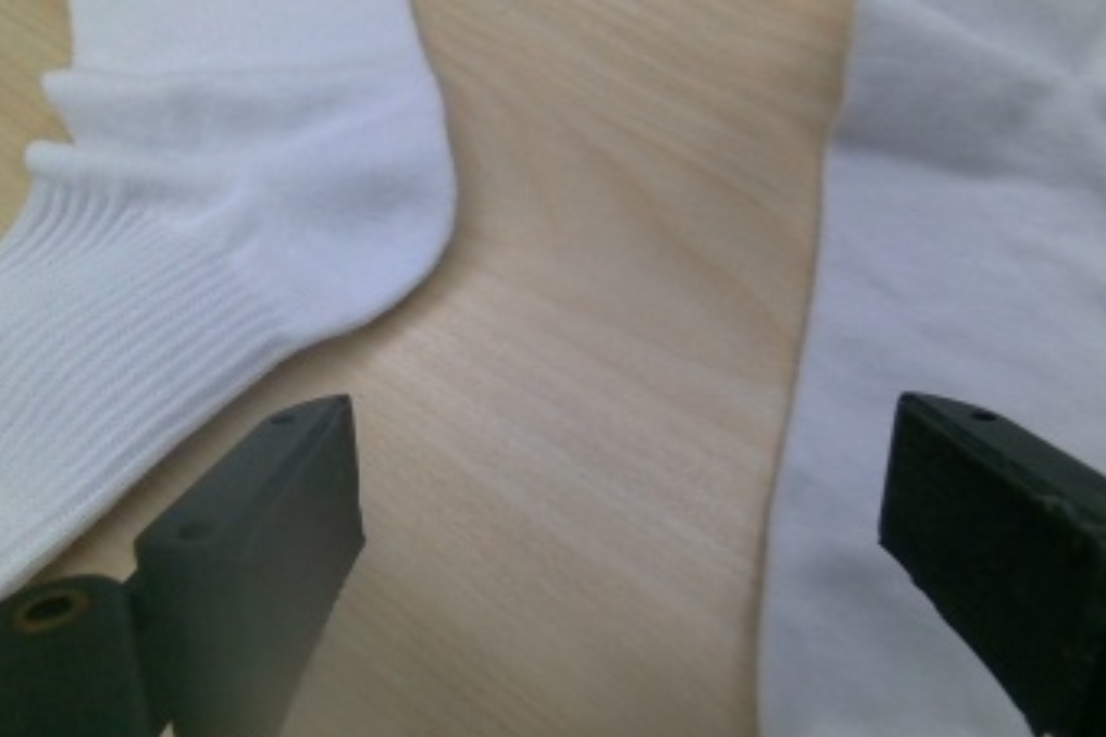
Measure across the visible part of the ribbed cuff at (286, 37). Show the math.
True span ~ 8.6 cm
Opposite edges: (73, 37), (415, 37)
Span in the image = 415 - 73 = 342 px
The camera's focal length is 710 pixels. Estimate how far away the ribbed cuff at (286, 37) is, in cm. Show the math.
Depth = focal length * true span / span in the image = 710 * 8.6 / 342 = 17.9 cm
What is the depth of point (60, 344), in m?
0.14
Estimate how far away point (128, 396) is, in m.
0.14
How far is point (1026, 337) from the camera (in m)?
0.13
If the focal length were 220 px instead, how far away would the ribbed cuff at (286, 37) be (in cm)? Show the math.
Depth = focal length * true span / span in the image = 220 * 8.6 / 342 = 5.5 cm
